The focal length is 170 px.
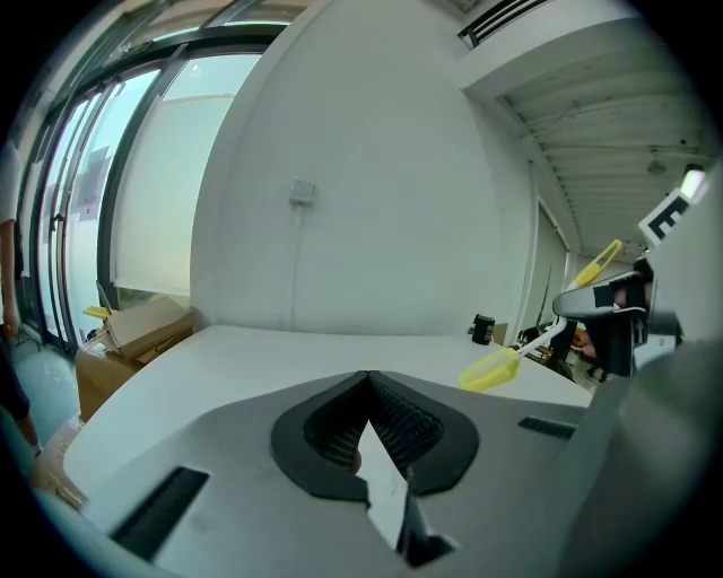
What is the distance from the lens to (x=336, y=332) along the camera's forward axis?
646 mm

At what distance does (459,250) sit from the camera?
796 mm

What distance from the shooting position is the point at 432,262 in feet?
2.44

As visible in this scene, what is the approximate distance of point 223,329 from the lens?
470 mm

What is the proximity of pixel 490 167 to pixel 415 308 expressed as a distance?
1089 mm

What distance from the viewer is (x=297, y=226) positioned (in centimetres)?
55.0

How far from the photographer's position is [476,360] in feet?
1.63

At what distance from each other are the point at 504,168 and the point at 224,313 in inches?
73.95

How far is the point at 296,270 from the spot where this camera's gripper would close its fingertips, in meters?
0.54

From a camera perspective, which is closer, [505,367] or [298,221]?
[505,367]

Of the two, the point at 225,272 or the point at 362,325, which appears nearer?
the point at 225,272

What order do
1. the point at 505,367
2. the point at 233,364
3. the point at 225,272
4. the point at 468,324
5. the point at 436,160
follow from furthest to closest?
the point at 468,324 → the point at 436,160 → the point at 225,272 → the point at 233,364 → the point at 505,367

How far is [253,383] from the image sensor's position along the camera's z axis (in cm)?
29.3

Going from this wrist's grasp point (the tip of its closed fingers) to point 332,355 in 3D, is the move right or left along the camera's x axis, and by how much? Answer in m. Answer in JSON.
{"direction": "left", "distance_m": 0.101}

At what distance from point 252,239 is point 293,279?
195 millimetres

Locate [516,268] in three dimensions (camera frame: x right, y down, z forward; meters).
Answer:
(1.235, -0.167, 1.115)

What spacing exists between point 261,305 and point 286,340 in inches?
6.44

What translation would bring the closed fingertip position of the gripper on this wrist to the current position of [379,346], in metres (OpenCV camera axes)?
(0.041, 0.144, 0.457)

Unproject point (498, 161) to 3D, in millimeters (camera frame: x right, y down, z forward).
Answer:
(966, -916, 871)

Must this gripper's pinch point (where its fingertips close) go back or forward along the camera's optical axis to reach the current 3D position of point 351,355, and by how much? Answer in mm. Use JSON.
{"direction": "forward", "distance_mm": 376}

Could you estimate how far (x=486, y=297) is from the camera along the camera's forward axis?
0.96 m

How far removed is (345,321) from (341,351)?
165mm

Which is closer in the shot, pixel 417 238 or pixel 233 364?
pixel 233 364

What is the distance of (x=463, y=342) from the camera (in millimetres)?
647

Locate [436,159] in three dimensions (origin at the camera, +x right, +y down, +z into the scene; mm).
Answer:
(348, -626, 677)

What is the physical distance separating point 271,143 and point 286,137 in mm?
59

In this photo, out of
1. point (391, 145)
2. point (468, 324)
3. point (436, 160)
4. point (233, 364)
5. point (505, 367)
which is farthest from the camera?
point (468, 324)
